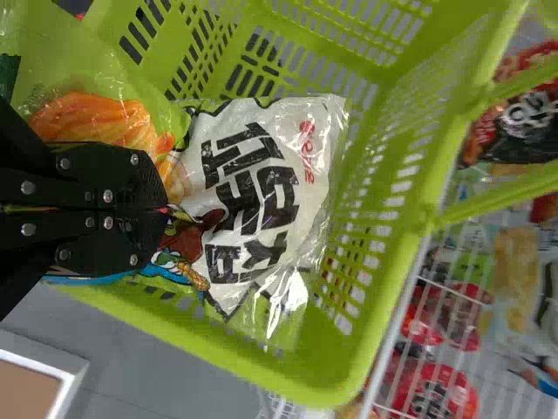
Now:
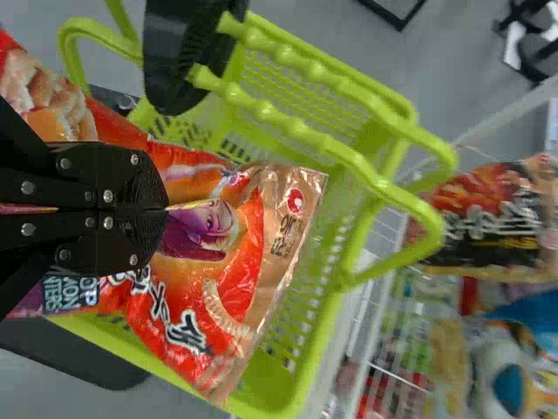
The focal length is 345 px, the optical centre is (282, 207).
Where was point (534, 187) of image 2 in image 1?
out of view
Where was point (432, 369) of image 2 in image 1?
[493, 281]
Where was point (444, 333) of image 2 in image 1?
[510, 243]
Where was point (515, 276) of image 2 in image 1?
out of view
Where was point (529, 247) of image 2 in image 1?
out of view
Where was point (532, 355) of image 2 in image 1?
out of view
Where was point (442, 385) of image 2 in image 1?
[505, 298]
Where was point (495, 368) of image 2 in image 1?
out of view
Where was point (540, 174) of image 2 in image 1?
out of view
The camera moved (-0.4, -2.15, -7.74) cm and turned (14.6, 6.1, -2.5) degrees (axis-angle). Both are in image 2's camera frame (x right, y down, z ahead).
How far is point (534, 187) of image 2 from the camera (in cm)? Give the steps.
Same point in image 1: out of view, so can't triangulate
Depth ≈ 44.3 cm
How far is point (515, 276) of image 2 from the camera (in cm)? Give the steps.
Same point in image 1: out of view, so can't triangulate
Depth ≈ 46.9 cm
